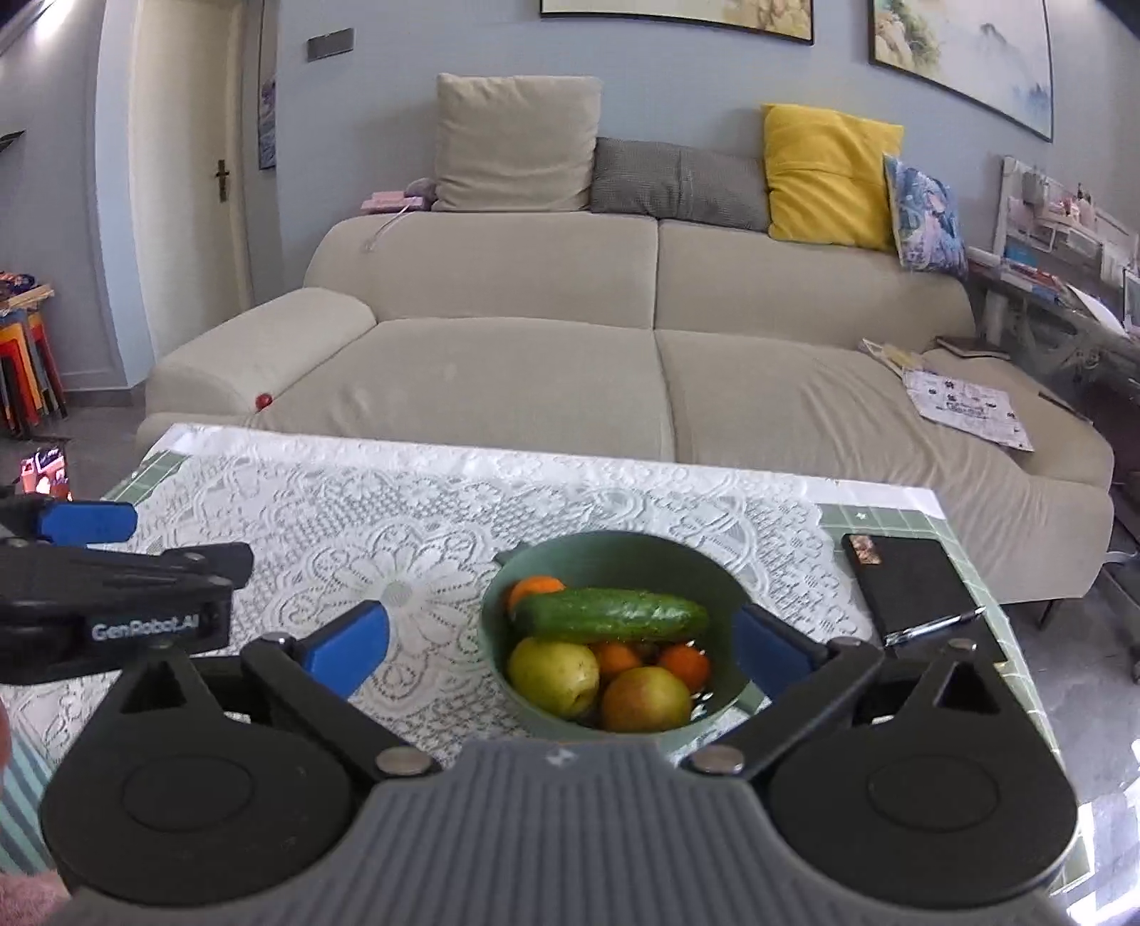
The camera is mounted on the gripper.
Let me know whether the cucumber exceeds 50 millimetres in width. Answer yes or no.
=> no
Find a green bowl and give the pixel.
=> (606, 545)
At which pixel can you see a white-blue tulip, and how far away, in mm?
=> I can't see the white-blue tulip here.
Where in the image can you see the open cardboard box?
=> I can't tell, because I don't see any open cardboard box.
